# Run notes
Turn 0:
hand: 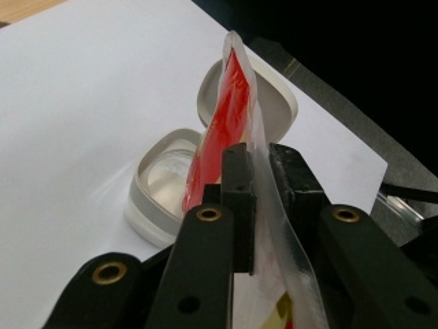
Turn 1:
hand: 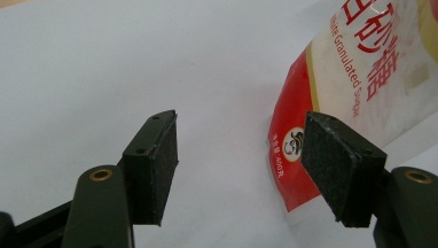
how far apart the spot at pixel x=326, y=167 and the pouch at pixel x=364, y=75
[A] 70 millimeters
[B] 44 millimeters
A
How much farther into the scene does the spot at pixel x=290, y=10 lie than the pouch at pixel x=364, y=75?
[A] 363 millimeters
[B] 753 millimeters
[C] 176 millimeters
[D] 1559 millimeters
C
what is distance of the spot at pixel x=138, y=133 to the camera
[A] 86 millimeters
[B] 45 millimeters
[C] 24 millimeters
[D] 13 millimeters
A
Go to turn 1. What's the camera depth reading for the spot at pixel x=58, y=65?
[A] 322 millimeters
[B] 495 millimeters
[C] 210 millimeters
C
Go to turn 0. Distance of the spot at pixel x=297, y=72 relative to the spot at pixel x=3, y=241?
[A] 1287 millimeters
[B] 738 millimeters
A
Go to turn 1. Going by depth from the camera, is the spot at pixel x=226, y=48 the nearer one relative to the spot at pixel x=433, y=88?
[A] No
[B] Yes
A
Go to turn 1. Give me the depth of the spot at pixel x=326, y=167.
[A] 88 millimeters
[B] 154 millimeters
A
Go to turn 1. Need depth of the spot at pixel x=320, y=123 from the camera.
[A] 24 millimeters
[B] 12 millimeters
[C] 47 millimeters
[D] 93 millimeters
D
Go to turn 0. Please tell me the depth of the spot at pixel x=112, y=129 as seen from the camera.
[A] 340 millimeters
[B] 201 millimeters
A
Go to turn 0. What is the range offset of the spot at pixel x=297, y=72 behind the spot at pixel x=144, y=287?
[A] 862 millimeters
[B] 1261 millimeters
B
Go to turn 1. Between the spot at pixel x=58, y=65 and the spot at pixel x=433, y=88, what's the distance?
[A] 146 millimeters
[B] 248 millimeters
B
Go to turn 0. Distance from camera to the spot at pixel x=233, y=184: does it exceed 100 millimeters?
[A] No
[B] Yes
A
